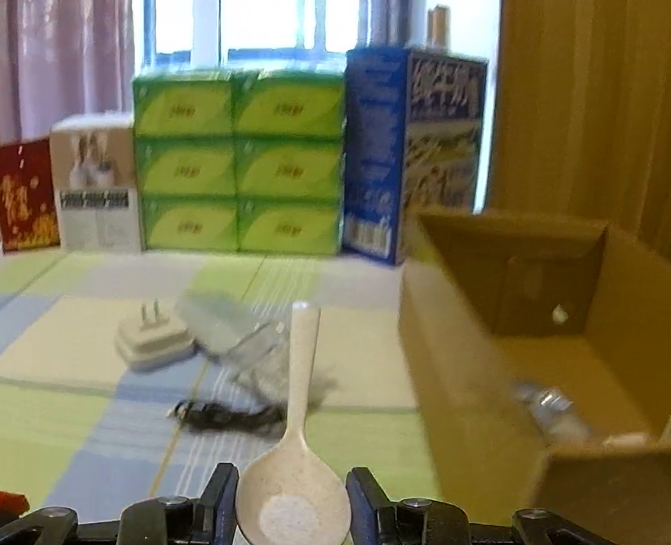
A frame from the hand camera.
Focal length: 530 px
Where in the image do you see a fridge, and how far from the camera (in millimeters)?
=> Can't see any fridge.
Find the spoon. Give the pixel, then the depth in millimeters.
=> column 294, row 500, 136 mm
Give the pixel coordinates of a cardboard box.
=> column 651, row 500
